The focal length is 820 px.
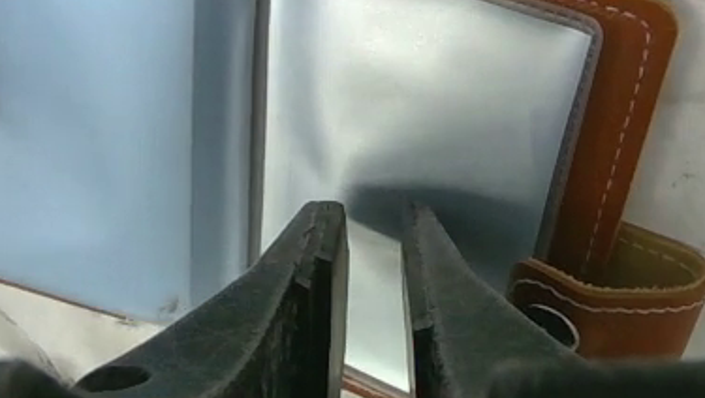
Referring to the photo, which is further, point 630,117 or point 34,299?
point 34,299

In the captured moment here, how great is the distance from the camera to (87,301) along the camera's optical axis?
0.611 ft

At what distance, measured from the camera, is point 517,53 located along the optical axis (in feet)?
0.410

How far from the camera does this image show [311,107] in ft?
0.489

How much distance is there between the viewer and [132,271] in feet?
0.579

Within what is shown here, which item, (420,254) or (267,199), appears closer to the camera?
(420,254)

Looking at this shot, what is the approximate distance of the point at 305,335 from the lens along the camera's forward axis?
0.100m

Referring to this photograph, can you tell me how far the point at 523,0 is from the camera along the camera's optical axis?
0.122 meters

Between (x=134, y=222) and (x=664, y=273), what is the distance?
4.03 inches

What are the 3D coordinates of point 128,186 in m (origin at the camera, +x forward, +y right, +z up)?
(0.165, -0.044, 0.003)

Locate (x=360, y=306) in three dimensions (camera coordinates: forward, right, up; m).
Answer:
(0.167, 0.002, -0.021)

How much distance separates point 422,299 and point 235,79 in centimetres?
7.0

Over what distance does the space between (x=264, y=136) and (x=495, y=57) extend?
5.1 cm

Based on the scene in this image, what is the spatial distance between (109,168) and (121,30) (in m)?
0.030

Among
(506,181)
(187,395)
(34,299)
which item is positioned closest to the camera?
(187,395)

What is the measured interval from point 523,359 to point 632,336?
59mm

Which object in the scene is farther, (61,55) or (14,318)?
(14,318)

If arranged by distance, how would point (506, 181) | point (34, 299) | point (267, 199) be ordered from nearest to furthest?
point (506, 181) → point (267, 199) → point (34, 299)

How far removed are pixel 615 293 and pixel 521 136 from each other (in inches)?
1.14

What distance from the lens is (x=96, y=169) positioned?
166mm

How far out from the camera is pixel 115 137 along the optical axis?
0.160 meters

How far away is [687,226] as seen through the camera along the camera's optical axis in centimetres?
13.2

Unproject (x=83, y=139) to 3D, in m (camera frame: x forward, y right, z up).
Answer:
(0.163, -0.053, 0.012)
